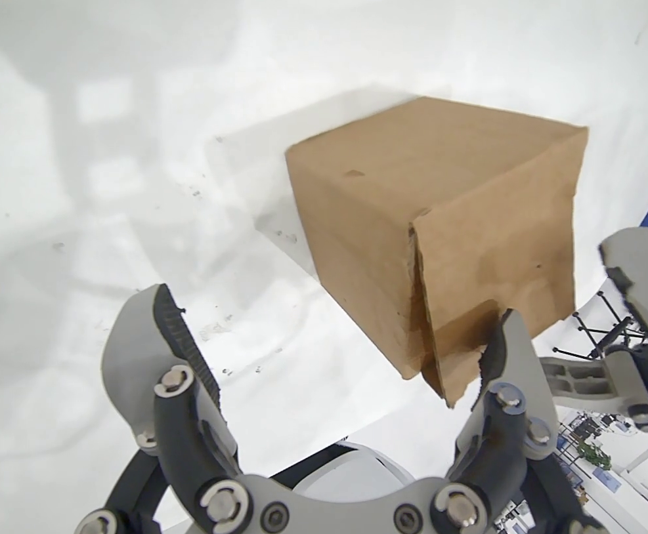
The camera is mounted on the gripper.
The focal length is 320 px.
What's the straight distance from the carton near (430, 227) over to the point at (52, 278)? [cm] Roughly 14cm.
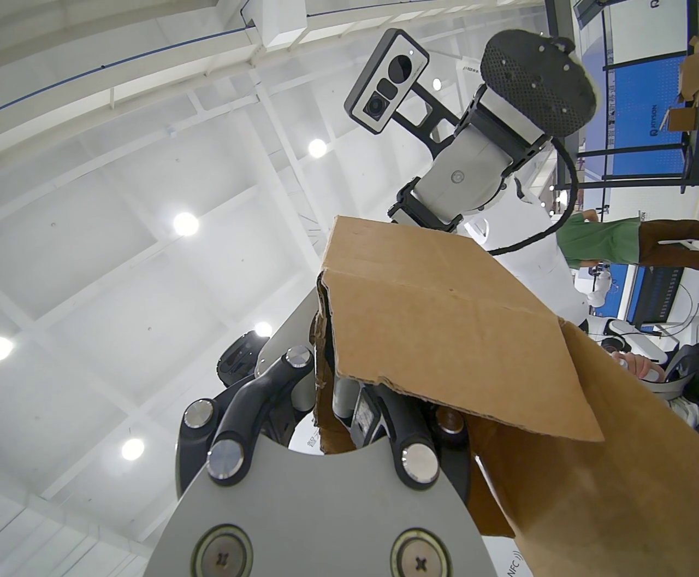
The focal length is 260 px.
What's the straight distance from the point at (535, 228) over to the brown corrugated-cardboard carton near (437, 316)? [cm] Roughly 32cm.
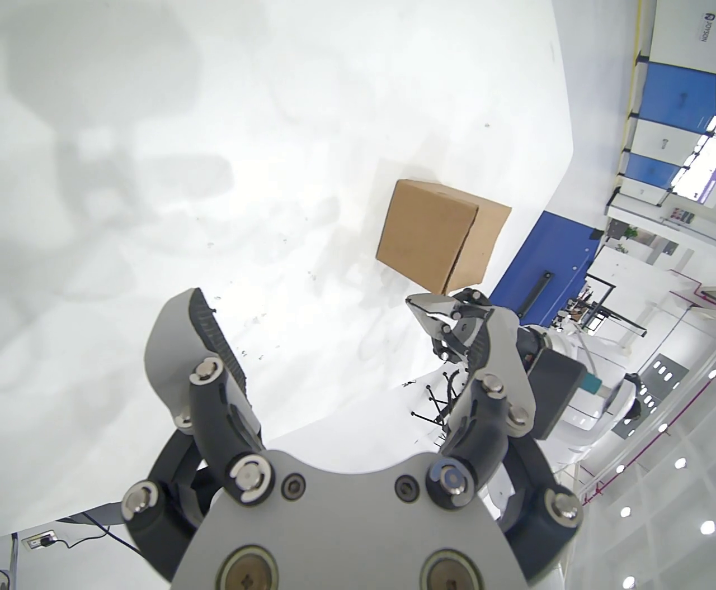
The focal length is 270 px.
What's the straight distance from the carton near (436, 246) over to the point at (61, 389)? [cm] Roughly 29cm.
